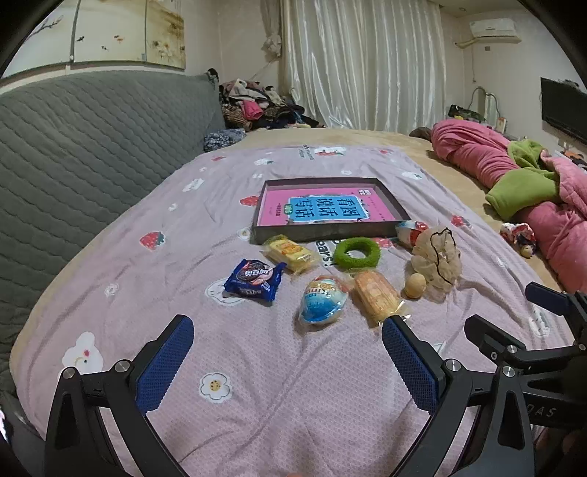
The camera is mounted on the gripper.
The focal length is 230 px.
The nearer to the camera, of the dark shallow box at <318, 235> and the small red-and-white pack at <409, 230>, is the small red-and-white pack.
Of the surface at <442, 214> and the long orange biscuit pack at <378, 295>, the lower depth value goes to the long orange biscuit pack at <378, 295>.
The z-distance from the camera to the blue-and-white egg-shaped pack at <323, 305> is 23.9 cm.
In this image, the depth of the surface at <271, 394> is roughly 19.1 cm.
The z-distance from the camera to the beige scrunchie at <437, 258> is 27.3 cm.
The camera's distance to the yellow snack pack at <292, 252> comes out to 34.5 cm.
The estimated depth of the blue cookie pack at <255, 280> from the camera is 29.9 cm.
